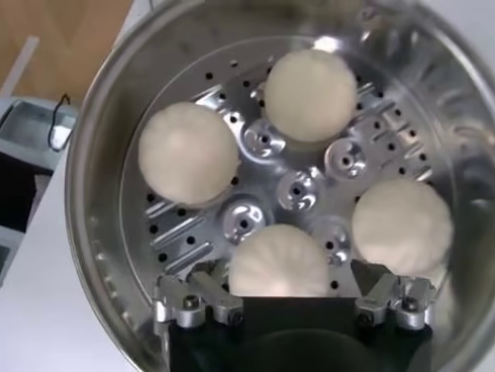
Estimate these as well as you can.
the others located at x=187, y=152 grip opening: 7.1 centimeters
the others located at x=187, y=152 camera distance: 22.6 centimeters
